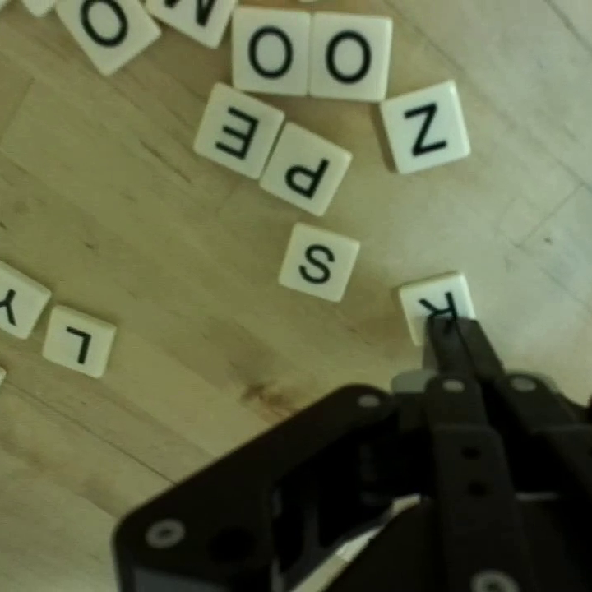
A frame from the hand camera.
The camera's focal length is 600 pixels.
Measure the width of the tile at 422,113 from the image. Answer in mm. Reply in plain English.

The real-world width of the tile at 422,113 is close to 19 millimeters.

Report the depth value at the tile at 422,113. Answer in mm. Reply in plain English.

Measured from the camera, the tile at 422,113 is 148 millimeters away.

